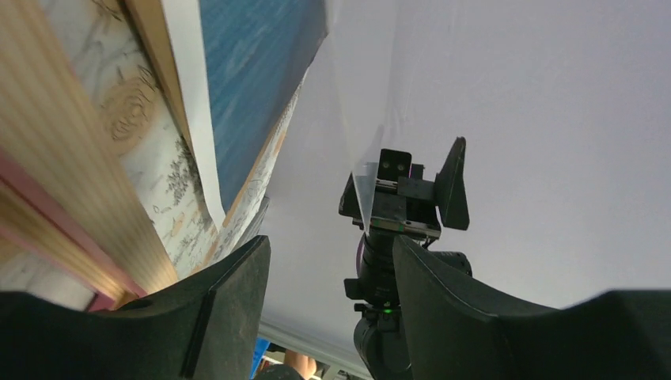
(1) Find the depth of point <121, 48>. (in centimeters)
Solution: I'd estimate 8.8 centimeters.
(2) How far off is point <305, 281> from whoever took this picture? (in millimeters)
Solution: Somewhere near 669 millimeters.
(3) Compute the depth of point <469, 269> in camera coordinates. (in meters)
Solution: 0.375 meters, roughly.
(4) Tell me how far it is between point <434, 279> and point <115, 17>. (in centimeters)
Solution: I'd say 10.3 centimeters.
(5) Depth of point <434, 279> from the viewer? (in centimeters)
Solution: Its depth is about 9.0 centimeters.
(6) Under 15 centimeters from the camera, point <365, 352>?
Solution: No
